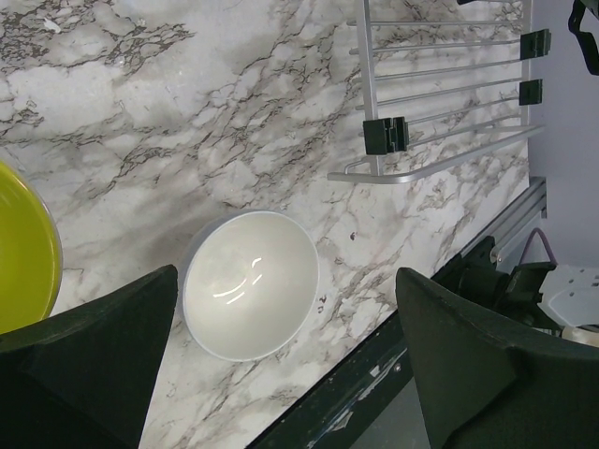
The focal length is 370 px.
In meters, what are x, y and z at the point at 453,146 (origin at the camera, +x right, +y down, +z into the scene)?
(0.213, -0.117, 0.517)

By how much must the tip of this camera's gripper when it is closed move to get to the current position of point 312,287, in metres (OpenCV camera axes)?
(0.015, 0.031, 0.167)

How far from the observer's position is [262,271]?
353 mm

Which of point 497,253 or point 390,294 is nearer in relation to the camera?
point 390,294

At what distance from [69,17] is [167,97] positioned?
0.239ft

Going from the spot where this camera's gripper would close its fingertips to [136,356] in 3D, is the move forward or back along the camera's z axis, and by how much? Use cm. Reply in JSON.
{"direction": "back", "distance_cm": 3.8}

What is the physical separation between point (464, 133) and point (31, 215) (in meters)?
0.53

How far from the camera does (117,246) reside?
0.889ft

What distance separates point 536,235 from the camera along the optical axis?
75.8 centimetres

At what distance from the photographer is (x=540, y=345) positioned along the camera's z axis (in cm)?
7.1

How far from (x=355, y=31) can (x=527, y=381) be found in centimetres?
38.5

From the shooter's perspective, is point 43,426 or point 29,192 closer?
point 43,426

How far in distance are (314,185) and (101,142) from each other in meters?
0.20

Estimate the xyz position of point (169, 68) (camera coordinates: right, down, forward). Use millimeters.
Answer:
(-99, -120, 272)

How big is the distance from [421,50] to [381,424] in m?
0.50

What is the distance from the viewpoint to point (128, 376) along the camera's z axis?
0.351ft

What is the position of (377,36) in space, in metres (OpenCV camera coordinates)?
(0.081, -0.208, 0.393)

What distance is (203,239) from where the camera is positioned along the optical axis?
0.824 feet

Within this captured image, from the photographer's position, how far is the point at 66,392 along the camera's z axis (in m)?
0.08

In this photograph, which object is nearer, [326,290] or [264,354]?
[264,354]

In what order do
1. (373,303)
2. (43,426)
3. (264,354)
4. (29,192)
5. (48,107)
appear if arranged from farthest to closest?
(373,303), (264,354), (48,107), (29,192), (43,426)

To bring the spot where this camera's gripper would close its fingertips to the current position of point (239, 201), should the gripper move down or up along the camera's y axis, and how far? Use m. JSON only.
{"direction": "up", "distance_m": 0.043}

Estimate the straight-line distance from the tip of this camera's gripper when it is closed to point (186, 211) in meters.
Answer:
0.18

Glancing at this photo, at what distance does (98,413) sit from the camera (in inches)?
3.60

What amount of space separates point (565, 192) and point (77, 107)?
0.80 metres

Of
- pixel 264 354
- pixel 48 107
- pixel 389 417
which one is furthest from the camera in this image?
pixel 389 417

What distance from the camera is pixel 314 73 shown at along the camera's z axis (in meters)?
0.35
